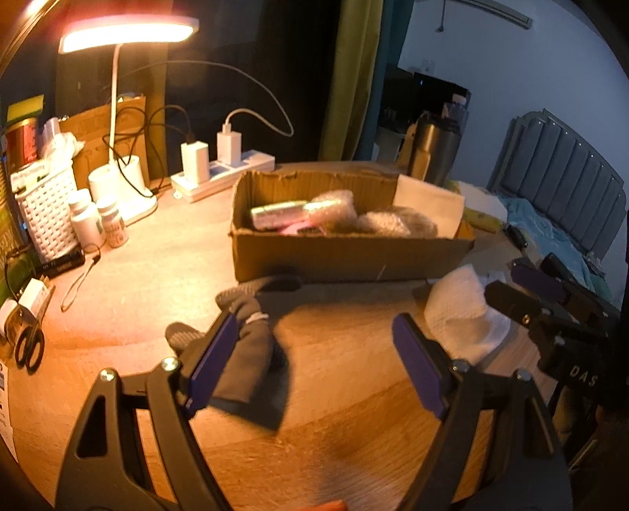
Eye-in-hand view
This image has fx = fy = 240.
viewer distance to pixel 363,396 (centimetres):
16.2
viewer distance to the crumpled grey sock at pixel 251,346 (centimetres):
15.9
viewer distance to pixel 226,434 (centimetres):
12.4
